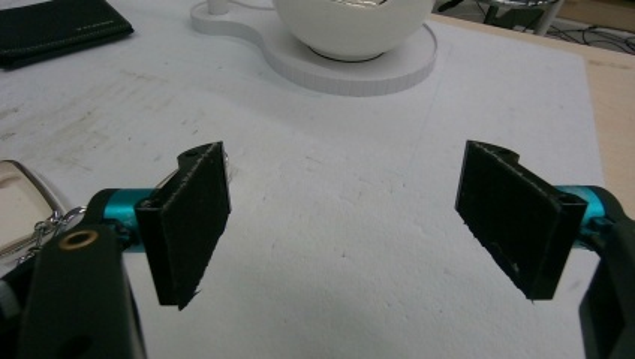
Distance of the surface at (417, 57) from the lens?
approx. 28.5 cm
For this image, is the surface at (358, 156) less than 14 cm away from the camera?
no
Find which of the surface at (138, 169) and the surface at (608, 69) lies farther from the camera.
the surface at (608, 69)
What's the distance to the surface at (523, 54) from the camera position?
approx. 32.2 cm
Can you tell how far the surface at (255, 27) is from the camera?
approx. 31.3 cm
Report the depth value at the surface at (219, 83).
approx. 27.2 cm
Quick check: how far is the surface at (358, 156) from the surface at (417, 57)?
approx. 12.9 cm
